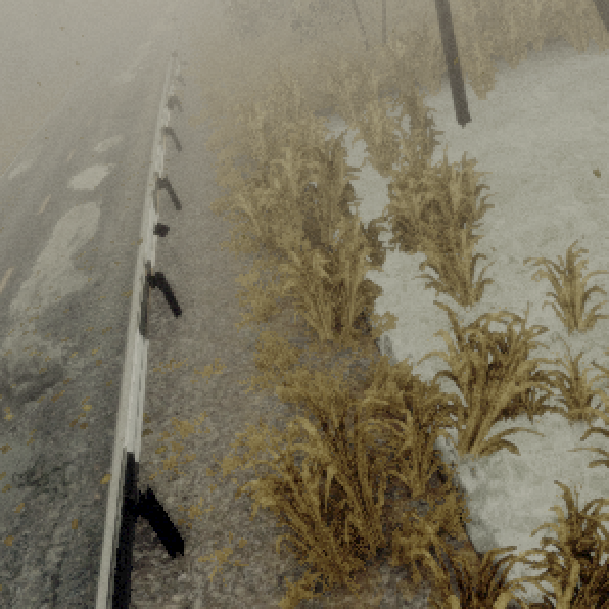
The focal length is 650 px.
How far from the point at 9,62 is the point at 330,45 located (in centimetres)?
3341

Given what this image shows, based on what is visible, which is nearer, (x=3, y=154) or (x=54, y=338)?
(x=54, y=338)

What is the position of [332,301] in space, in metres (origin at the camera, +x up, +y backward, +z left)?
(0.09, -9.51, -0.35)

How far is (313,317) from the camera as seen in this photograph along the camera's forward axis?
9.37 meters

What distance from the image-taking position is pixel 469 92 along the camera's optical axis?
1646cm

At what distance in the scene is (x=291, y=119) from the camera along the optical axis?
1703 centimetres

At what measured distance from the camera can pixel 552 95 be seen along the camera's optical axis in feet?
48.5

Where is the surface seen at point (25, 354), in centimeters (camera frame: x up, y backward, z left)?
(-89, -1174, 518)

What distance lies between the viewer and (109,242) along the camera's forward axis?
1509 centimetres

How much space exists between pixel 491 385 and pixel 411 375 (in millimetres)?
1380

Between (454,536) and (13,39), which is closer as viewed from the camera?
(454,536)

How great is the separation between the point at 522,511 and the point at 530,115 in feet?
32.4

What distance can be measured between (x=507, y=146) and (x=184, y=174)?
8.70 m

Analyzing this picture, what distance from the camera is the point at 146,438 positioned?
9.08m

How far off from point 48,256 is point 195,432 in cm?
872

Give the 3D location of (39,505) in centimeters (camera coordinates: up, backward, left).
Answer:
(-253, -836, 342)

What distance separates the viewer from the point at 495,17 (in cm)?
1728

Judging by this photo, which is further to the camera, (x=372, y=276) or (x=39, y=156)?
(x=39, y=156)

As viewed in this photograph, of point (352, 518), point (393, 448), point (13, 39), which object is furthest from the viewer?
point (13, 39)

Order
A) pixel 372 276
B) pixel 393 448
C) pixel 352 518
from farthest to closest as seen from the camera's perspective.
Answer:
1. pixel 372 276
2. pixel 393 448
3. pixel 352 518

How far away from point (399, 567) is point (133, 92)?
92.7 ft

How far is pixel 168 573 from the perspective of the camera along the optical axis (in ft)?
23.6

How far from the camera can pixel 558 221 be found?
11010 millimetres
